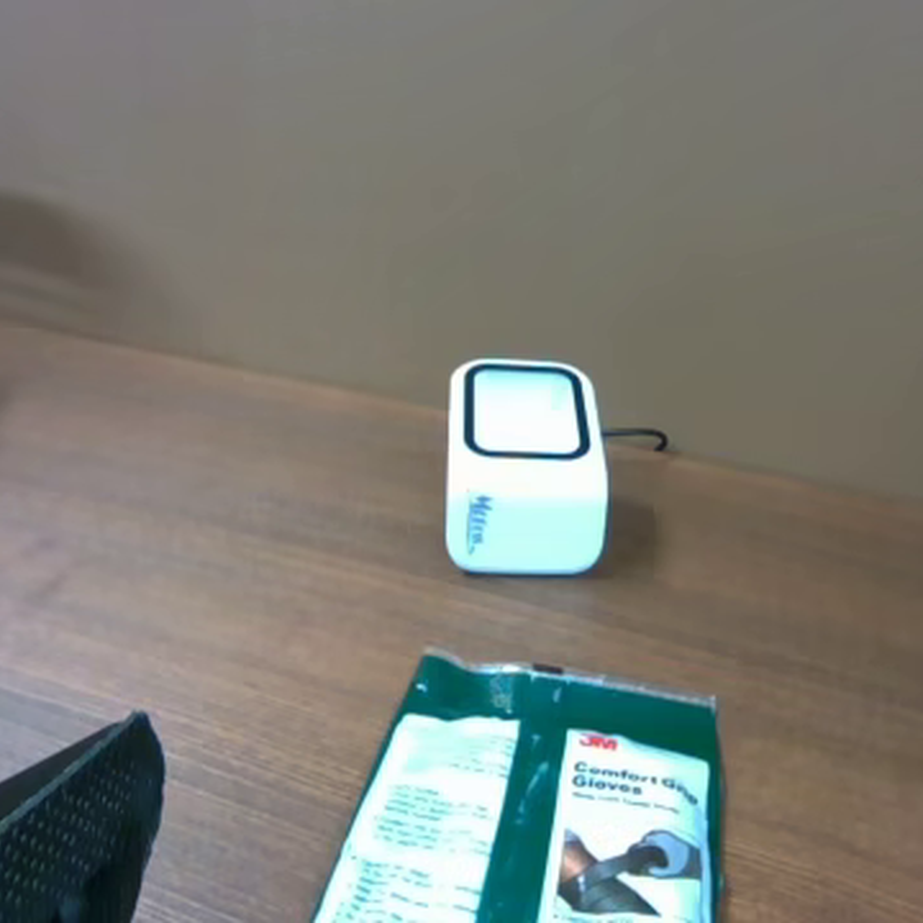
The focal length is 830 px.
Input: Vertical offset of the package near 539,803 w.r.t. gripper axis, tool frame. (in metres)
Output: 0.173 m down
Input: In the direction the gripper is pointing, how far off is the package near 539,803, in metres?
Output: 0.156 m
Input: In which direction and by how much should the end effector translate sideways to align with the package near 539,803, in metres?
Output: 0.010 m to the left
